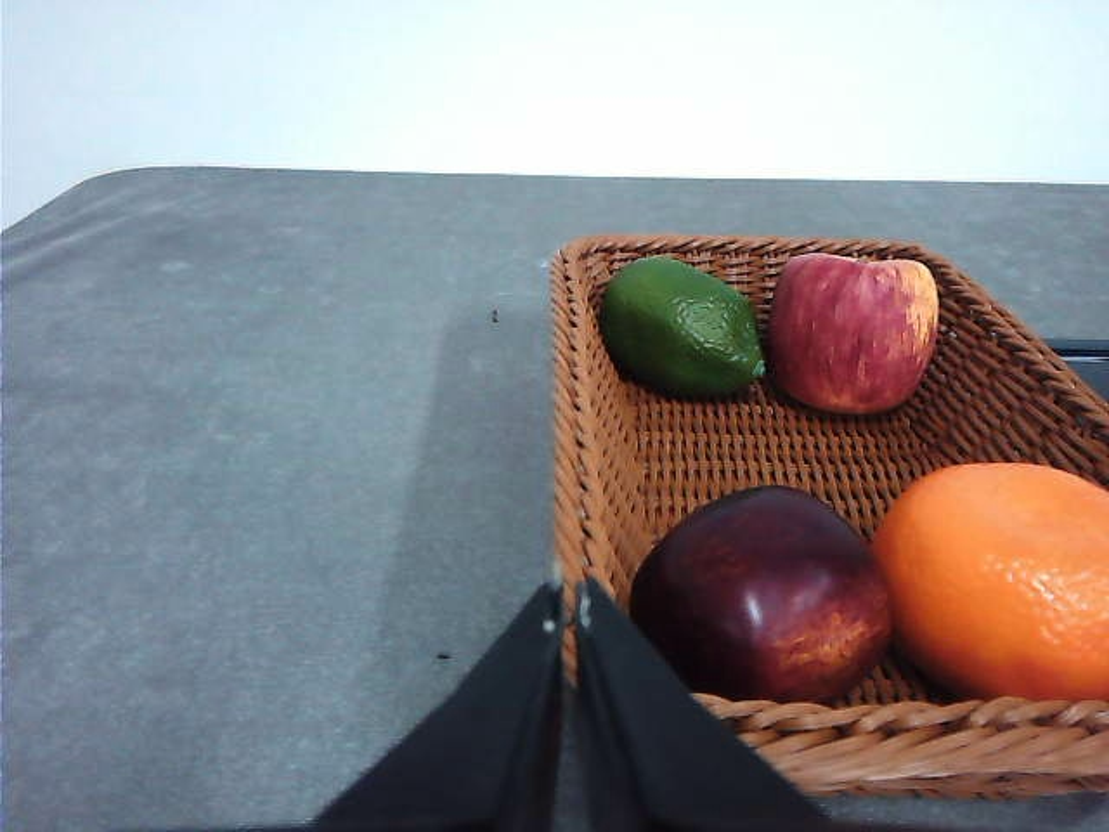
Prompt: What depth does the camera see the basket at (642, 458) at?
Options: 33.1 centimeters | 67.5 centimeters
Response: 33.1 centimeters

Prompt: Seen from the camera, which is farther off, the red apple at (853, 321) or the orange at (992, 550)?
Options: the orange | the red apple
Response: the red apple

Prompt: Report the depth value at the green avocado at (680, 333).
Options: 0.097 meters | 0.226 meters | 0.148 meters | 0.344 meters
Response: 0.344 meters

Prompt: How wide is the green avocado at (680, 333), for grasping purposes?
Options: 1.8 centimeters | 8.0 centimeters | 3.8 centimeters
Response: 8.0 centimeters

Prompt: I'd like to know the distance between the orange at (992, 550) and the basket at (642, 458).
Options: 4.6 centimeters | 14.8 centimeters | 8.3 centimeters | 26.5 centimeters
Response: 14.8 centimeters

